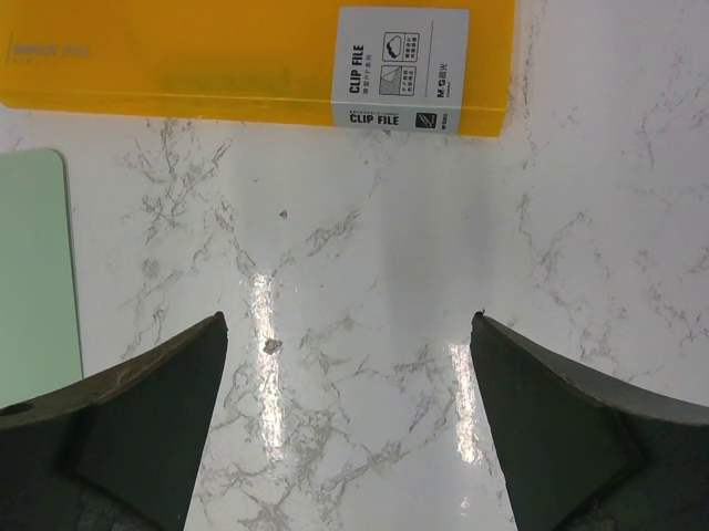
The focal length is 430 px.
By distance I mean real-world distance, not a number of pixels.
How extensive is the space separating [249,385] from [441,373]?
0.392 ft

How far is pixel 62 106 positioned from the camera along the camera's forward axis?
0.914ft

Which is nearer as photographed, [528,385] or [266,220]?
[528,385]

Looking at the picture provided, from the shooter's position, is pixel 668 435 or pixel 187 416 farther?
pixel 187 416

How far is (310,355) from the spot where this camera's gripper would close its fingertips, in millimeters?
125

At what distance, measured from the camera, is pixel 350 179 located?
25.9 cm

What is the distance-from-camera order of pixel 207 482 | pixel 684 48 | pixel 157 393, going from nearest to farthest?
pixel 157 393 → pixel 684 48 → pixel 207 482

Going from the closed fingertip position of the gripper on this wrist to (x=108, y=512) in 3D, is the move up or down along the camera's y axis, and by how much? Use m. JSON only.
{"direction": "down", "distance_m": 0.024}

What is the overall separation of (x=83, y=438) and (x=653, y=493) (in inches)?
3.48

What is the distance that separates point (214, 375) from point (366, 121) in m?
0.169

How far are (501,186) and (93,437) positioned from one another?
0.228m

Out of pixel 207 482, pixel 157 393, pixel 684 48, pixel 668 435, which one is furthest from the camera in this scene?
pixel 207 482

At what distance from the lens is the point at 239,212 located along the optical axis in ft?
0.886

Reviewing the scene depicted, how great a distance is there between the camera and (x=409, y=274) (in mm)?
256

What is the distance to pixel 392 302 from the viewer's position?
10.15 inches

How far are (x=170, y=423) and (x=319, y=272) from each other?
0.541 feet

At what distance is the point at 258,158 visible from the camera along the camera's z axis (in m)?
0.267

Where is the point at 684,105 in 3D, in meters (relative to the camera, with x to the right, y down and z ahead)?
(0.178, -0.086, 0.230)

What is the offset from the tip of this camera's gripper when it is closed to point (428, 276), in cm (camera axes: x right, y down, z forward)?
(4.6, -1.5, 10.5)

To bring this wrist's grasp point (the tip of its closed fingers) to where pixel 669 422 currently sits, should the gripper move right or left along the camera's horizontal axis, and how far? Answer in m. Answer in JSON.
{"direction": "right", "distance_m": 0.045}

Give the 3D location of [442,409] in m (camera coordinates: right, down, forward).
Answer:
(0.053, 0.085, 0.256)

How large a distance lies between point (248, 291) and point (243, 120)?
4.17 inches

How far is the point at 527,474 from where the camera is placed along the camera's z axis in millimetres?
102

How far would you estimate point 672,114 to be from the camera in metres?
0.231

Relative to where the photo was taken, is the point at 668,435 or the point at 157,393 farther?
the point at 157,393

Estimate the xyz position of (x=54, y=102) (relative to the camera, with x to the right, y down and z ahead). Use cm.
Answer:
(-19.0, -10.5, 27.3)

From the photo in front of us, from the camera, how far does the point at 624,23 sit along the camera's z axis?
233mm
